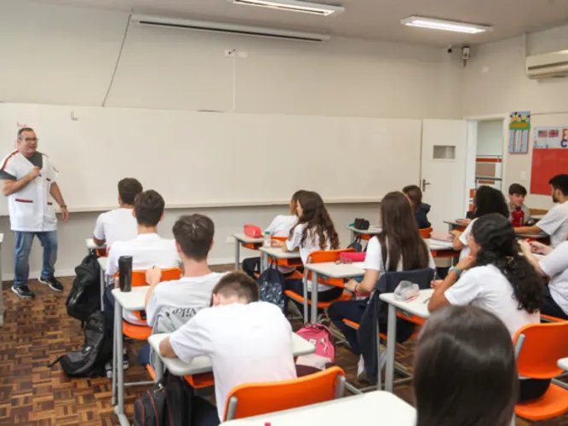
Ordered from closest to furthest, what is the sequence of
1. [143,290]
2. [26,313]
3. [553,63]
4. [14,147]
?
[143,290] → [26,313] → [14,147] → [553,63]

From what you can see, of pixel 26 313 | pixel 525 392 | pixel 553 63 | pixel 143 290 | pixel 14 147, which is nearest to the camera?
pixel 525 392

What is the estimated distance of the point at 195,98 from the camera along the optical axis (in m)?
6.64

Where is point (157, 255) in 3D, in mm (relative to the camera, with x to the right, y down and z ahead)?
(-697, 233, 3093)

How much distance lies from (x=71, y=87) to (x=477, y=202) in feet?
14.3

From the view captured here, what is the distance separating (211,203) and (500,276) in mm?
4754

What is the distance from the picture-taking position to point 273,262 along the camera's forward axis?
168 inches

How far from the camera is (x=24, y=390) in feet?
10.2

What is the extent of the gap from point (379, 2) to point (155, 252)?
4041 millimetres

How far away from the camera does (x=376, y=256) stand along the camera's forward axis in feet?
10.3

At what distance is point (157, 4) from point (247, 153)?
1946 mm

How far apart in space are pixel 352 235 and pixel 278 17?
2.73 meters

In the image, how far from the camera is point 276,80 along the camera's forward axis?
23.2 ft

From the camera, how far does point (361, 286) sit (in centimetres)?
317

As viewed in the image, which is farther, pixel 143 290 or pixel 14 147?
pixel 14 147

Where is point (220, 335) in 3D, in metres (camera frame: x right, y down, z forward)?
(-0.20, 0.38, 1.74)

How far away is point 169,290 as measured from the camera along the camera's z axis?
91.2 inches

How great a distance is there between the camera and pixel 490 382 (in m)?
0.98

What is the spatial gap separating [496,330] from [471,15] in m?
6.04

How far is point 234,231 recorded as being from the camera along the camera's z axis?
22.8 feet

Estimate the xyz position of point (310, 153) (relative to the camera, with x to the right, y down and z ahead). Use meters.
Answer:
(0.34, -0.76, 7.15)

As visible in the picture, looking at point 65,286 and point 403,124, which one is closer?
point 65,286

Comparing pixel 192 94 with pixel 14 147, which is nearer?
pixel 14 147
